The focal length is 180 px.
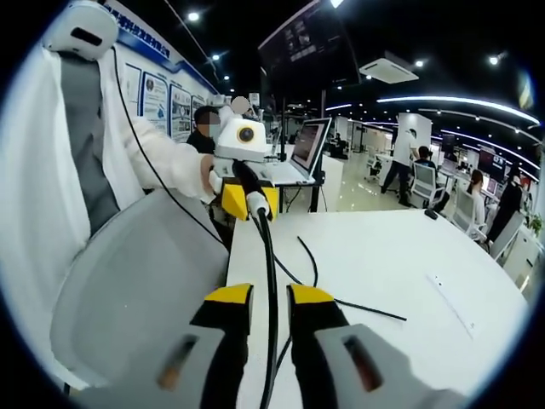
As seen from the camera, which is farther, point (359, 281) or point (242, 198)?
point (359, 281)

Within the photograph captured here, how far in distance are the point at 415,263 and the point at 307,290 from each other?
560mm

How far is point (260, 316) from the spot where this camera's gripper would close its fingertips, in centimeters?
24.1

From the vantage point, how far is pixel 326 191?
6.876ft

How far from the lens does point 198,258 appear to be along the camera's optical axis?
0.353 metres

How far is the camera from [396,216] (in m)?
0.728

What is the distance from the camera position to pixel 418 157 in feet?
7.471

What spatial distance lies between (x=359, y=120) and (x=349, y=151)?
1.082 metres

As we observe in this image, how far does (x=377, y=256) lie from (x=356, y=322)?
257mm

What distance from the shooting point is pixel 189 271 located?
30.9 cm

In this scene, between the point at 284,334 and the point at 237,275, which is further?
the point at 237,275

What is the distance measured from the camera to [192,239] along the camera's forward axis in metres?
0.353

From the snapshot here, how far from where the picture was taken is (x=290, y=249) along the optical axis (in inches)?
20.20

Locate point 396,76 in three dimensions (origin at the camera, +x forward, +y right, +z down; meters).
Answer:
(1.967, 2.203, -2.283)

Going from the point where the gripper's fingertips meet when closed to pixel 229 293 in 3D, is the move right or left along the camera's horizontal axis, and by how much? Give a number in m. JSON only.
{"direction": "left", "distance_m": 0.028}

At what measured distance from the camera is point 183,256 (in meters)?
0.308

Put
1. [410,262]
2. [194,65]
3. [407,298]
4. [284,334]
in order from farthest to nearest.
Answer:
[194,65], [410,262], [407,298], [284,334]

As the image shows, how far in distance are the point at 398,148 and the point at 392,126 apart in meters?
2.392

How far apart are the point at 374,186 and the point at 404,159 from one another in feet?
3.584

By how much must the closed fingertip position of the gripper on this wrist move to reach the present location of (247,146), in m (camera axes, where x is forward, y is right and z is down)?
(0.129, -0.041, -0.147)

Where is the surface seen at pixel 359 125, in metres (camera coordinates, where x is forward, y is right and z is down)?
(4.695, 2.710, -2.454)

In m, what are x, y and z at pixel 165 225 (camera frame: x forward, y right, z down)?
(0.289, -0.197, 0.038)

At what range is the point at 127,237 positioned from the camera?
19.6 centimetres

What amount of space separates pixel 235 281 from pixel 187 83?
3.113 metres

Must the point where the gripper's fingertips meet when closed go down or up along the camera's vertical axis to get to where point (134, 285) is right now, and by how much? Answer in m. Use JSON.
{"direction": "down", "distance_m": 0.050}

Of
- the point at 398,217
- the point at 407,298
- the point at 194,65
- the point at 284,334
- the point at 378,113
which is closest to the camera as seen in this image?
the point at 284,334

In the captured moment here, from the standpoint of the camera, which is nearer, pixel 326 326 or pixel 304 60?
pixel 326 326
